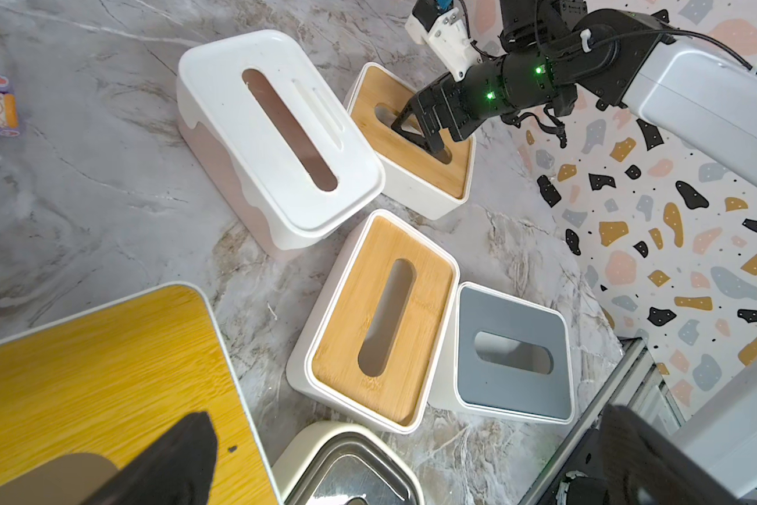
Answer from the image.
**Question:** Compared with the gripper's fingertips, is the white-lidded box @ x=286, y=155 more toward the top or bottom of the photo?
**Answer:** top

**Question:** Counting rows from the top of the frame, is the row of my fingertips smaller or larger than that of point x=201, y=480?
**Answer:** smaller

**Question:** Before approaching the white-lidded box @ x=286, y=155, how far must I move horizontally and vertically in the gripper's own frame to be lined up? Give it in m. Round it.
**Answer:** 0.11 m left, then 0.03 m down

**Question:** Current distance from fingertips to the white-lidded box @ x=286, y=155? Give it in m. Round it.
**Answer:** 0.30 m

